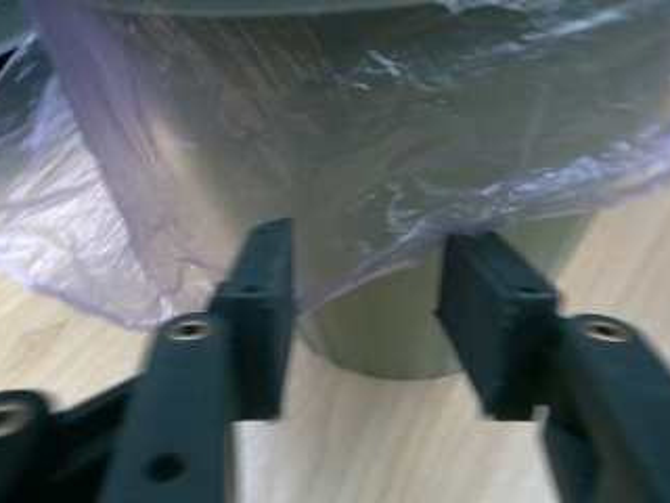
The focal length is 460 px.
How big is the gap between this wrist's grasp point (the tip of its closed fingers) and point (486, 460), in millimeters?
138

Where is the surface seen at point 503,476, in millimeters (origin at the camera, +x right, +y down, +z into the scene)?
(72, 97, 194)

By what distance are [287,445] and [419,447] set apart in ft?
0.20

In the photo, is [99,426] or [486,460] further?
[486,460]

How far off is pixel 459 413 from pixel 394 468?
39mm

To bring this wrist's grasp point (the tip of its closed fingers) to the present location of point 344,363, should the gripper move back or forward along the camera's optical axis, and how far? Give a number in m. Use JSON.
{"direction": "forward", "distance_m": 0.117}

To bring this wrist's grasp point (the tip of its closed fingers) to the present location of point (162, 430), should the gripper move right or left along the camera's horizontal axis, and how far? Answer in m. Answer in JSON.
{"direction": "left", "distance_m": 0.030}

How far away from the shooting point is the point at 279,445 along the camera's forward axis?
0.702ft

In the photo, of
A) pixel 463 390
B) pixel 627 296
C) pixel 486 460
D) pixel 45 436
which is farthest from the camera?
pixel 627 296

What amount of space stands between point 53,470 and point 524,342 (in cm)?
7.3

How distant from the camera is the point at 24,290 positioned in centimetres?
29.7

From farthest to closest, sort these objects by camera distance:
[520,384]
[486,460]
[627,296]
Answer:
[627,296]
[486,460]
[520,384]

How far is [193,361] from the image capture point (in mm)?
66

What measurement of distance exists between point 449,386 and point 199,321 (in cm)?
17.4

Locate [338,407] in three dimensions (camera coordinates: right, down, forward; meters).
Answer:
(0.002, 0.076, 0.222)

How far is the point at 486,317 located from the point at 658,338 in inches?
7.83

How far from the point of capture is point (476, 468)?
0.20 metres

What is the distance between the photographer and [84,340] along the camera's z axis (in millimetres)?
265

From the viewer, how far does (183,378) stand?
0.206 ft

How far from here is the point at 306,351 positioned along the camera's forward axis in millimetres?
243

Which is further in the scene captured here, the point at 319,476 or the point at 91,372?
the point at 91,372

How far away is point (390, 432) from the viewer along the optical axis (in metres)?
0.21

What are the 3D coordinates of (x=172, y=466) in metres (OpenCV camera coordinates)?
(-0.018, 0.024, 0.051)

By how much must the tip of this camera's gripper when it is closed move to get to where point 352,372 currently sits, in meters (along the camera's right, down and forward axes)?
(0.000, 0.060, 0.121)

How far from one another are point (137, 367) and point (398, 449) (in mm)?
147

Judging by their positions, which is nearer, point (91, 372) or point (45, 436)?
point (45, 436)

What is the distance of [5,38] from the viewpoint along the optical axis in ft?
5.12
